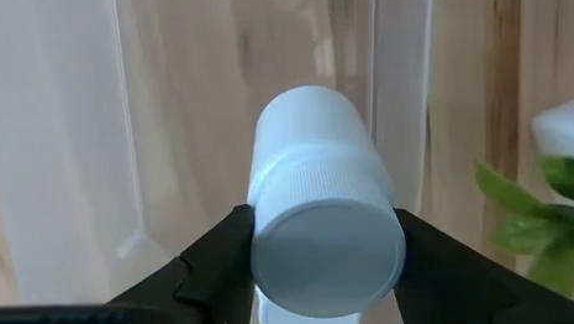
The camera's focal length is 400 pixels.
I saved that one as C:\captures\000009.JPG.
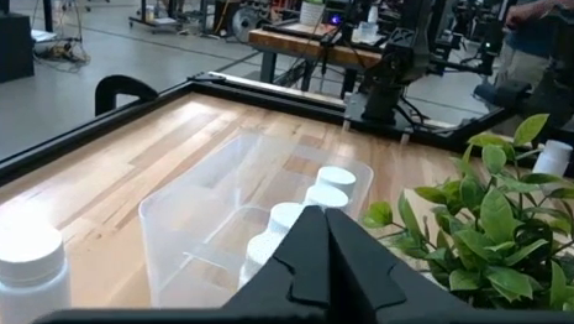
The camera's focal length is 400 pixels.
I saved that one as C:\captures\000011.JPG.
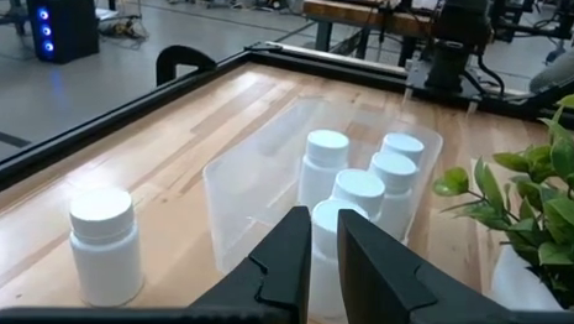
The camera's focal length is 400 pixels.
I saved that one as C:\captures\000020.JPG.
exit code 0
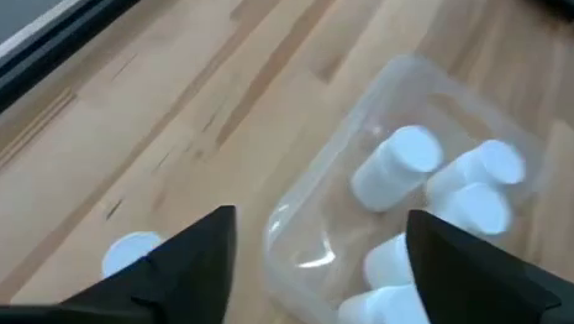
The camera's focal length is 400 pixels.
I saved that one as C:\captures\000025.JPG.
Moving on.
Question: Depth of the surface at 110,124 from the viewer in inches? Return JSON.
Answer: {"value_in": 11.8}

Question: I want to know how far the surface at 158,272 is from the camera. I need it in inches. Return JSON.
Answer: {"value_in": 2.7}

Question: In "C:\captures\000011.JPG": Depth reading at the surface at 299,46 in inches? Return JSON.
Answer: {"value_in": 68.2}

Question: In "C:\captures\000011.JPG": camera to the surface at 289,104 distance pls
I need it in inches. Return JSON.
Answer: {"value_in": 30.4}

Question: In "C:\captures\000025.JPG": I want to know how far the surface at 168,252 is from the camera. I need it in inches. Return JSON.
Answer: {"value_in": 3.0}

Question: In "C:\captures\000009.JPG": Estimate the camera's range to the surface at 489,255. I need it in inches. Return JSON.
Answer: {"value_in": 8.4}

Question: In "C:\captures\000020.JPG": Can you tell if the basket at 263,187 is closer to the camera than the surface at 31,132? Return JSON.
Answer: {"value": true}

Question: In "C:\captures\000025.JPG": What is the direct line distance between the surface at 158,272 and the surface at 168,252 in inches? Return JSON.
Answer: {"value_in": 0.3}

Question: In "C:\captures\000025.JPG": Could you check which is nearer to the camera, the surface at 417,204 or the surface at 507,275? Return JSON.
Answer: {"value": "surface at 507,275"}

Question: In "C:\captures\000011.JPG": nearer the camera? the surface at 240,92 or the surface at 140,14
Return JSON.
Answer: {"value": "surface at 240,92"}

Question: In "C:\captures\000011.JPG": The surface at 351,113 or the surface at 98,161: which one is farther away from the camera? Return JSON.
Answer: {"value": "surface at 351,113"}

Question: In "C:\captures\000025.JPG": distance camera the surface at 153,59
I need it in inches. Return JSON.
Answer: {"value_in": 13.2}

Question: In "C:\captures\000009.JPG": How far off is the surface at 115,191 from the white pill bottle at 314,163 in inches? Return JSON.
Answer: {"value_in": 5.7}

